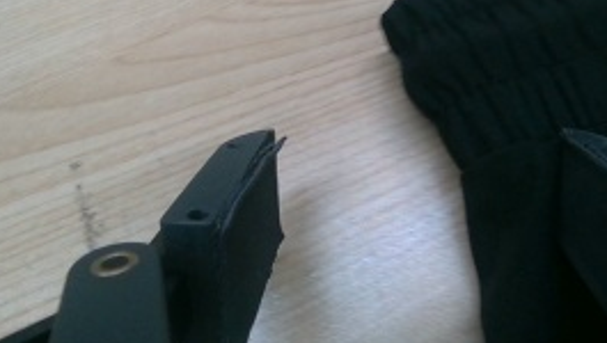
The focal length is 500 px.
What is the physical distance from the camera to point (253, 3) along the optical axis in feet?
0.47

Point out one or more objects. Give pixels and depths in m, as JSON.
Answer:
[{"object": "gathered waistband", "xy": [521, 51], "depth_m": 0.104}]

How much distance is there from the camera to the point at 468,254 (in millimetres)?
100

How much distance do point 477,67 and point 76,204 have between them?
102mm

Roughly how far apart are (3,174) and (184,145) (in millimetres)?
47

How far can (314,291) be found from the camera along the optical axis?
0.11 m

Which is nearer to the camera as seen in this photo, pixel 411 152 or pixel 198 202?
pixel 198 202

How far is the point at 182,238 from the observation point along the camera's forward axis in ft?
0.24

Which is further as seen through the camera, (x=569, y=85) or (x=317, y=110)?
(x=317, y=110)

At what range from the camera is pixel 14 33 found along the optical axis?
0.509 feet

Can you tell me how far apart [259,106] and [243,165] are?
0.05 m

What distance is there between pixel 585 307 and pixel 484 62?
0.05 metres

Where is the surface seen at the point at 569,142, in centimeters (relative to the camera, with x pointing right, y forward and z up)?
(5.0, 8.8, 0.5)

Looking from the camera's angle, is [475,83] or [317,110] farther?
[317,110]

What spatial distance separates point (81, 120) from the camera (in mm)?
140

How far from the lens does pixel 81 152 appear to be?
136 mm

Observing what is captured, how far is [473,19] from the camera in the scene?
10.9 cm

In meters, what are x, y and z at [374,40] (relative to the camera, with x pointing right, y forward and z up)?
(0.019, 0.133, 0.036)
